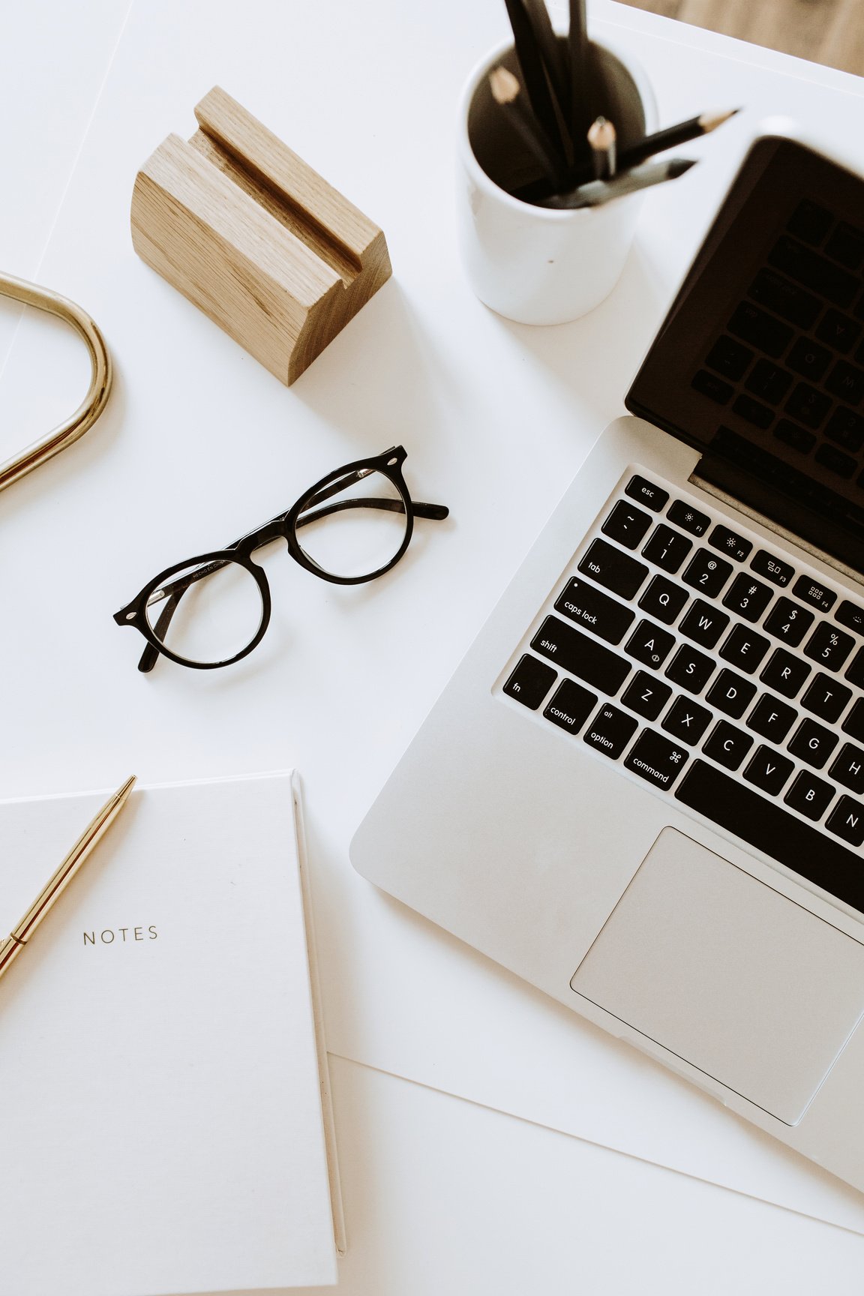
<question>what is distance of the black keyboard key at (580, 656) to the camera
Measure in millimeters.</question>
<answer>519 mm.</answer>
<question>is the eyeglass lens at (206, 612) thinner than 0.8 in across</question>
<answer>No.</answer>
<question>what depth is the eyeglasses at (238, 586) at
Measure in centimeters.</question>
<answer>55 cm.</answer>
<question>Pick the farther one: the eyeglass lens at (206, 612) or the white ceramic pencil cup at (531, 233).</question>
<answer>The eyeglass lens.</answer>
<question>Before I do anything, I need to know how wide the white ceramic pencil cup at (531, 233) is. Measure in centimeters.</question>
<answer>7 cm.</answer>
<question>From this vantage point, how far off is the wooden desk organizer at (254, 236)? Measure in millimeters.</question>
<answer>495 mm.</answer>
